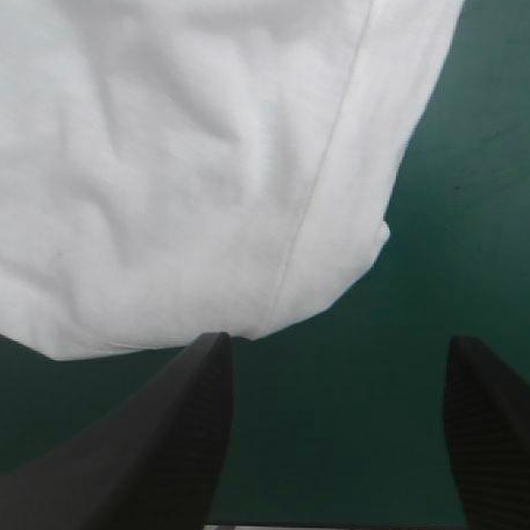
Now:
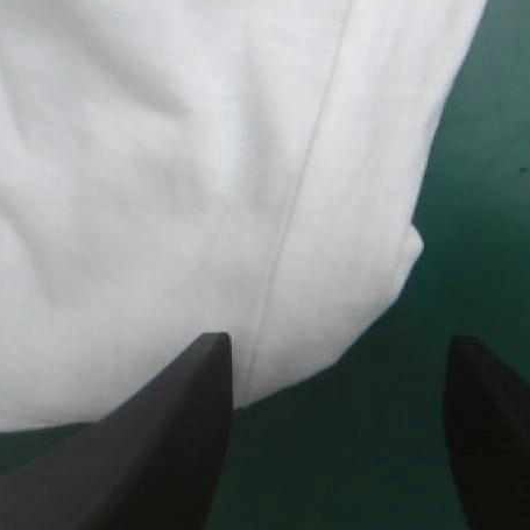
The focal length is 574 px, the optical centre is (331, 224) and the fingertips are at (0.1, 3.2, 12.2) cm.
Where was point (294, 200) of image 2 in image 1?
[308, 199]
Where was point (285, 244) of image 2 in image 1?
[302, 226]
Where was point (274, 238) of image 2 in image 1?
[293, 223]
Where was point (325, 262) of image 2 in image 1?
[327, 239]
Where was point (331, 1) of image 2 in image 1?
[337, 73]
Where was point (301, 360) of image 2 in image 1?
[307, 304]
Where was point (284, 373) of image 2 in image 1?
[295, 312]
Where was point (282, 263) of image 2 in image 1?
[298, 239]
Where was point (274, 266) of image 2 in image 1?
[292, 241]
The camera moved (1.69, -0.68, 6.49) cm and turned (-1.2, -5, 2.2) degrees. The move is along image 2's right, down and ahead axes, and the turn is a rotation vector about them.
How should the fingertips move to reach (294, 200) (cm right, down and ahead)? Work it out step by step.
Match in image 1: (308, 199)
Lens distortion: small
Without the rotation = (308, 199) rotated by (1.2, 5, -2.2) degrees = (357, 187)
Shift in x = 357 − 294 = 63 px
Pixels from centre = 357 − 331 = 26 px
Depth = (focal length × move right − pixels from centre × move ahead) ÷ shift = (574 × 1.69 − 26 × 6.49) ÷ 63 = (970.06 − 168.74) ÷ 63 = 801.32 ÷ 63 = 12.7 cm
Right of the camera = (x − centre x) × depth ÷ focal length = (294 − 331) × 12.7 ÷ 574 = -0.8 cm
Down from the camera = (y − centre y) × depth ÷ focal length = (200 − 224) × 12.7 ÷ 574 = -0.5 cm
From the fingertips = (right, down, depth) − fingertips = (-0.8, -0.5, 12.7) − (0.1, 3.2, 12.2) = (-0.9, -3.7, 0.5) cm
If I closed now, would that point be between the fingertips? no
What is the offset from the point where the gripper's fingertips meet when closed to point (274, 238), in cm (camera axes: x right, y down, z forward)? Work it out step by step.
Match in image 1: (293, 223)
Lens distortion: small
Without the rotation = (293, 223) rotated by (1.2, 5, -2.2) degrees = (343, 211)
Shift in x = 343 − 274 = 69 px
Pixels from centre = 343 − 331 = 12 px
Depth = (focal length × move right − pixels from centre × move ahead) ÷ shift = (574 × 1.69 − 12 × 6.49) ÷ 69 = (970.06 − 77.88) ÷ 69 = 892.18 ÷ 69 = 12.9 cm
Right of the camera = (x − centre x) × depth ÷ focal length = (274 − 331) × 12.9 ÷ 574 = -1.3 cm
Down from the camera = (y − centre y) × depth ÷ focal length = (238 − 224) × 12.9 ÷ 574 = 0.3 cm
From the fingertips = (right, down, depth) − fingertips = (-1.3, 0.3, 12.9) − (0.1, 3.2, 12.2) = (-1.4, -2.9, 0.7) cm
If I closed now, would that point be between the fingertips? no
